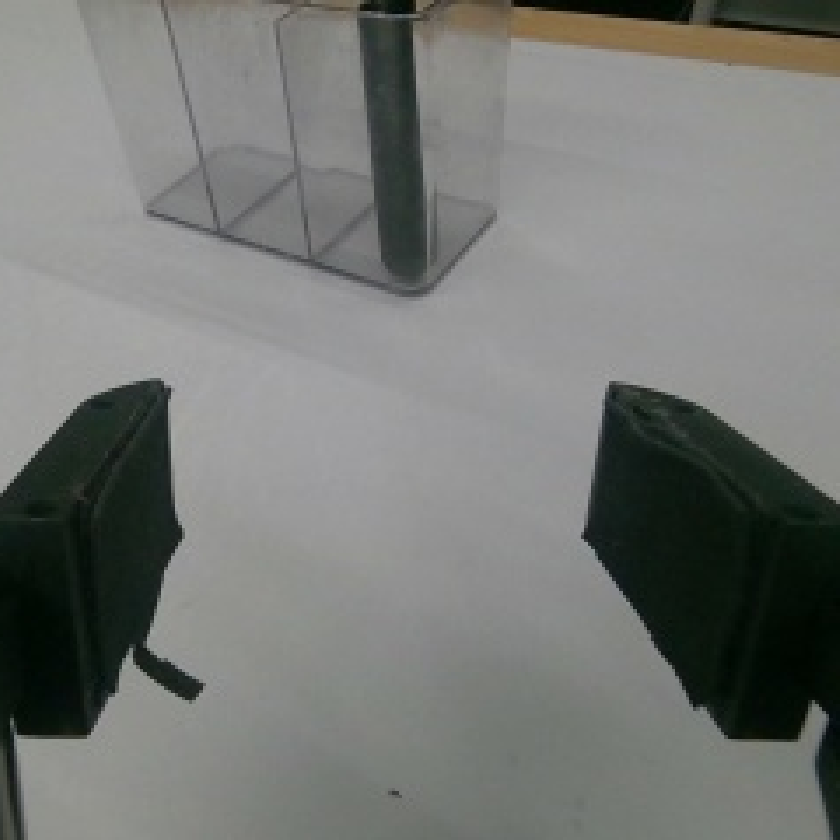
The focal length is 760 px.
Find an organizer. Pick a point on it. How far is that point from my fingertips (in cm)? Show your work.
Where the fingertips would meet: pixel (384, 464), depth ≈ 11.2 cm
Organizer: pixel (313, 134), depth ≈ 21.8 cm
Forward = object depth - fingertip depth = 21.8 - 11.2 = 10.6 cm
Right of the fingertips ≈ -1.2 cm
Down from the fingertips ≈ -8.8 cm
Straight-line distance = √(forward² + right² + down²) = √(10.6² + (-1.2)² + (-8.8)²) = 13.8 cm
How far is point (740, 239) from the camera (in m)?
0.25
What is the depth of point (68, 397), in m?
0.23
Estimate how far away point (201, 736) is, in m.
0.16
